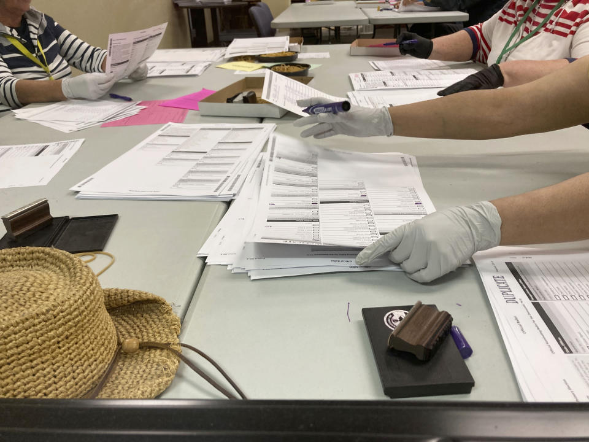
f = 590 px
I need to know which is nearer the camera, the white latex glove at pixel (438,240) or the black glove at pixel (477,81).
the white latex glove
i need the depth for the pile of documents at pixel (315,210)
0.900 meters
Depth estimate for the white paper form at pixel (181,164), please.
1.106 meters
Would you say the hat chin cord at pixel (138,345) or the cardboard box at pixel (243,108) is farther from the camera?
the cardboard box
